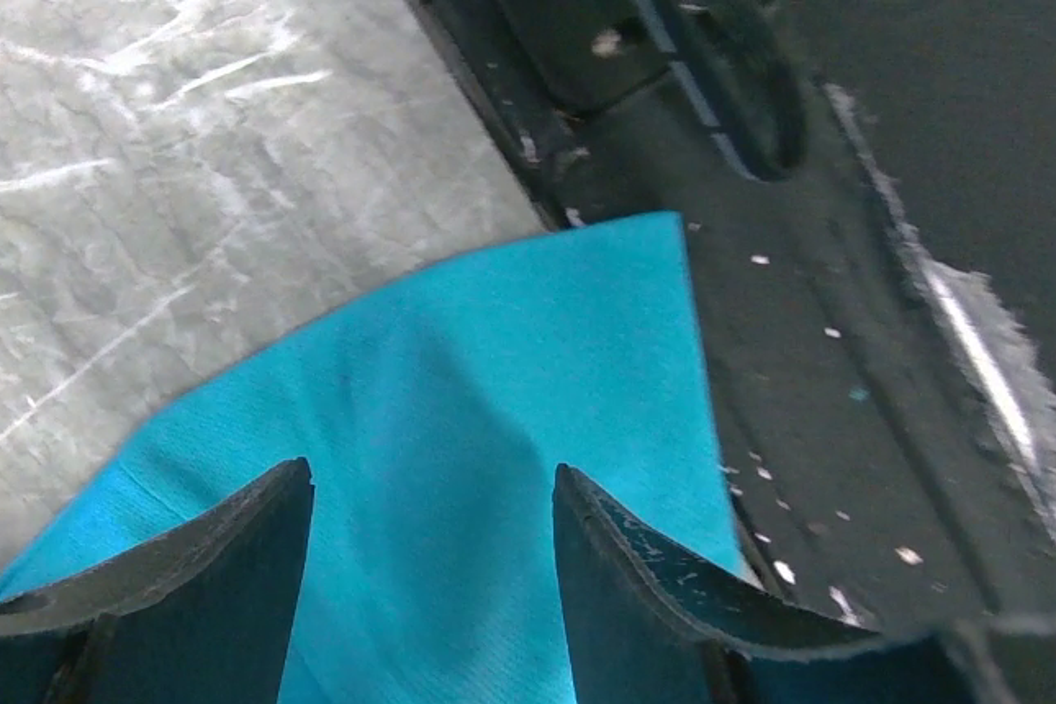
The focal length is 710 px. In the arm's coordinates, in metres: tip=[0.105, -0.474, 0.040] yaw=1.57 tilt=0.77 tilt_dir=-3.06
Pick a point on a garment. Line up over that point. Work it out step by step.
Garment: pixel (511, 367)
Going straight down, the gripper lands at: (439, 463)
Offset right in the image ≈ 0.017 m
Offset up in the image ≈ 0.023 m
Image right, in the arm's axes = (cos(yaw), sin(yaw)) = (cos(1.57), sin(1.57)) = (0.001, 1.000)
Image up, in the arm's axes = (-sin(yaw), cos(yaw)) = (-1.000, 0.001)
Move = offset right · image right + offset up · image up = 0.017 · (0.001, 1.000) + 0.023 · (-1.000, 0.001) = (-0.023, 0.017) m
Goal = tip + move = (0.105, -0.474) + (-0.023, 0.017) = (0.082, -0.457) m
Distance to move = √((-0.023)² + 0.017²) = 0.029 m
Lined up before moving (within 0.02 m)? 0.029 ≥ 0.02, so no
